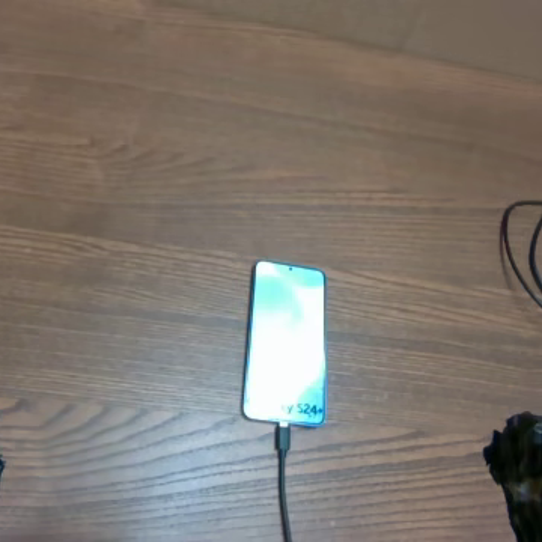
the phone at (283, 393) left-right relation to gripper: right
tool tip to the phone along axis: 28.1 centimeters
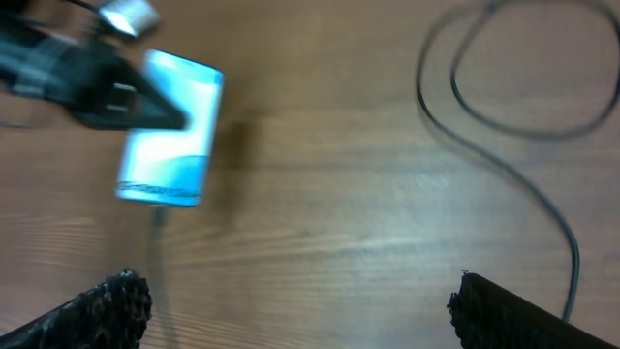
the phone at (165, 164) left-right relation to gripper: left
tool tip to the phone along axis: 21.9 centimeters
